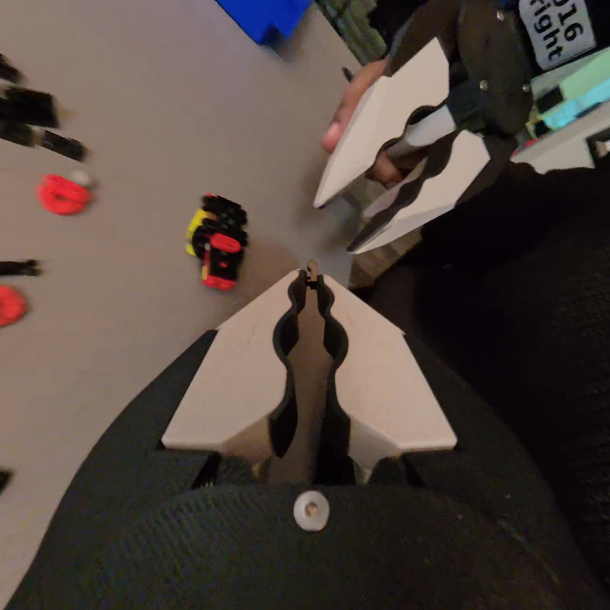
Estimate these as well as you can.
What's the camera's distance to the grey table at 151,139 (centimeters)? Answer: 19
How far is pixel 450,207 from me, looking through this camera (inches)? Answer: 6
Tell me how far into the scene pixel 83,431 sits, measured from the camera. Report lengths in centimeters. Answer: 12
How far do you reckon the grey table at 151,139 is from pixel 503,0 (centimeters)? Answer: 249
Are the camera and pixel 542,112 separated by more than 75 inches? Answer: yes
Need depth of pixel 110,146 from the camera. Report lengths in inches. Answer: 7
